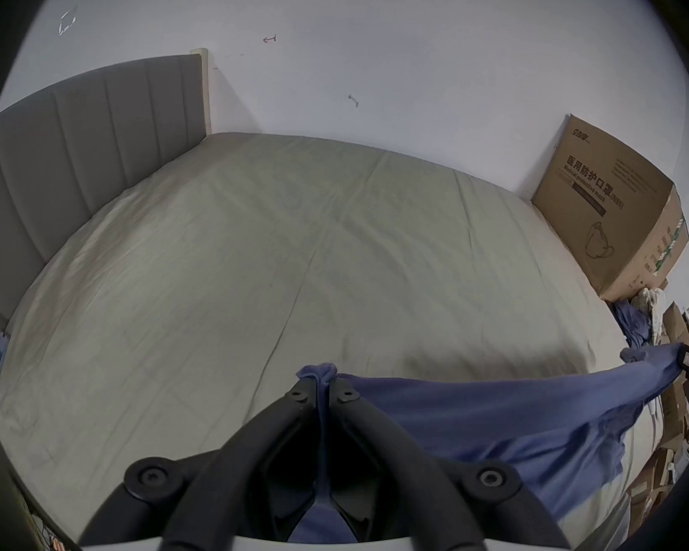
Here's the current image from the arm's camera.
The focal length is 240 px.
Between pixel (372, 156) and pixel (255, 406), which is nearer the lens? Answer in JSON.
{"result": "pixel (255, 406)"}

What's the camera's distance to pixel (455, 282)? Use centimeters. Answer in JSON.
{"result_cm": 37.7}

Need depth of pixel (156, 161) from the camera. Use centimeters. Answer in JSON.
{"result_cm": 52.2}

Report the depth value at pixel (377, 142). Use centimeters. Answer in JSON.
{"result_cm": 85.0}

Please report the distance between the lens and pixel (350, 92). Use centimeters. Answer in JSON.
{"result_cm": 71.4}

